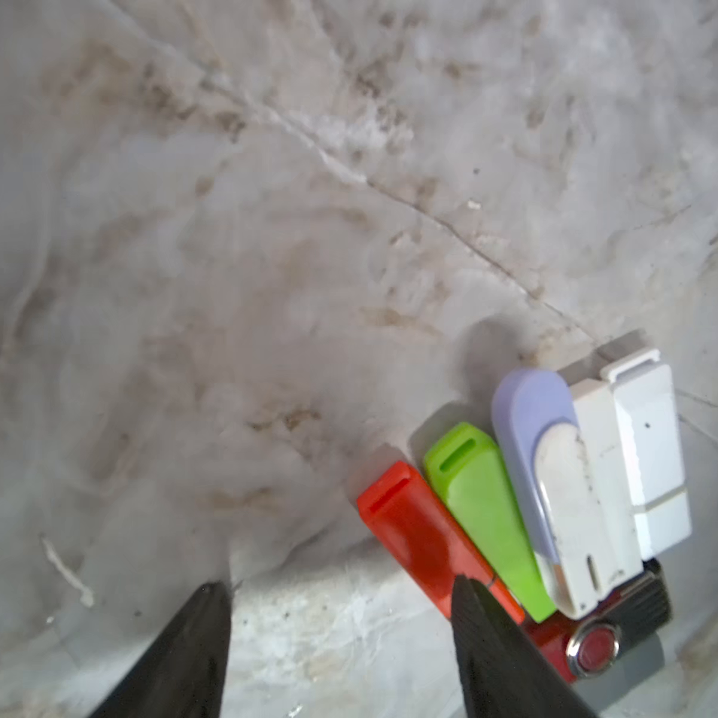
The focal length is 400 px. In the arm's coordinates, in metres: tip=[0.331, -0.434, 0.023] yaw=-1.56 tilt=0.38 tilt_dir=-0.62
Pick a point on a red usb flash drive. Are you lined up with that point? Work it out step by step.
Red usb flash drive: pixel (402, 510)
Spot straight below the gripper: (341, 593)
Offset right in the image: about 0.011 m
Offset up in the image: about 0.022 m
Image right, in the arm's axes = (cos(yaw), sin(yaw)) = (cos(-1.56), sin(-1.56)) = (0.011, -1.000)
Image up, in the arm's axes = (-sin(yaw), cos(yaw)) = (1.000, 0.011)
Move = offset right * image right + offset up * image up = 0.011 * (0.011, -1.000) + 0.022 * (1.000, 0.011) = (0.022, -0.011) m
Goal = tip + move = (0.331, -0.434) + (0.022, -0.011) = (0.353, -0.445) m
Length of the move = sqrt(0.022^2 + (-0.011)^2) = 0.025 m
Lined up (within 0.02 m)? 0.025 >= 0.02, so no
